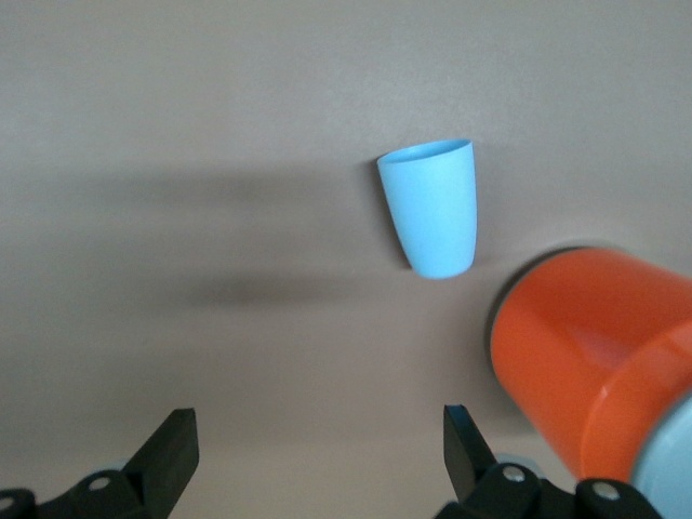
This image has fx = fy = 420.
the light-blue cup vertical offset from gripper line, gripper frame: 10.3 centimeters up
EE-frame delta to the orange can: 18.4 centimeters to the right / 0.0 centimeters up / 12.9 centimeters forward
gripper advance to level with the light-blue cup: 15.9 centimeters
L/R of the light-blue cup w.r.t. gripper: right
